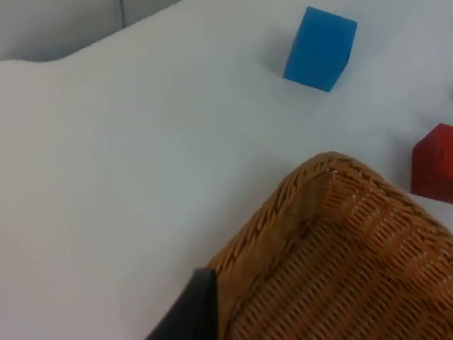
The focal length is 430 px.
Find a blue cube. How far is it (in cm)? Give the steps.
Position in the image: (318, 59)
Endpoints: (293, 41), (348, 58)
Size in pixels = sqrt((348 - 293)^2 + (58 - 41)^2) = 58 px
Physical size ≈ 5.1 cm
Depth = focal length * physical size / size in pixels = 430 * 5.1 / 58 = 37.8 cm
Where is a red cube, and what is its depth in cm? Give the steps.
Position in the image: (432, 182)
Endpoints: (431, 130), (431, 198)
Size in pixels = 198 - 130 = 68 px
Physical size ≈ 6.1 cm
Depth = focal length * physical size / size in pixels = 430 * 6.1 / 68 = 38.6 cm
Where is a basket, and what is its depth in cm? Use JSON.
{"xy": [338, 258], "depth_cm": 35.8}
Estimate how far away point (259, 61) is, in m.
0.440
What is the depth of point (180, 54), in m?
0.433
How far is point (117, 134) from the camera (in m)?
0.391
